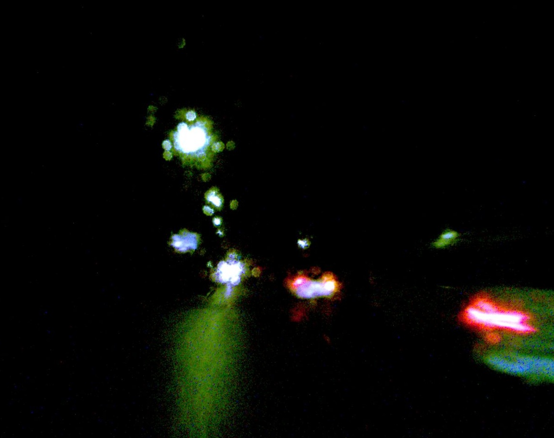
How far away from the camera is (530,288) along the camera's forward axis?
4607mm

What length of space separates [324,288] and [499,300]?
570 inches

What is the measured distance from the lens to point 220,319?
13094 mm

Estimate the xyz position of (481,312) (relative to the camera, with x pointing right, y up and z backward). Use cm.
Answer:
(230, -107, -531)

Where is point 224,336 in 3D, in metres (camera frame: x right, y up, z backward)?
(-1.28, -2.75, -10.32)

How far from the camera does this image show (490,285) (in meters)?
5.53

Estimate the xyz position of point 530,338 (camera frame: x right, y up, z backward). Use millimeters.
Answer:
(2402, -1144, -4484)

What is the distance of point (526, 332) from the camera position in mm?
4526

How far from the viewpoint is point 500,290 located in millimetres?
5681

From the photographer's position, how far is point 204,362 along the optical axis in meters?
7.48

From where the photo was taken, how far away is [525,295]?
4.64 meters

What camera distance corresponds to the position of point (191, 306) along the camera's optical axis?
56.9 feet

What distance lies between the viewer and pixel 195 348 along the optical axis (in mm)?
8644
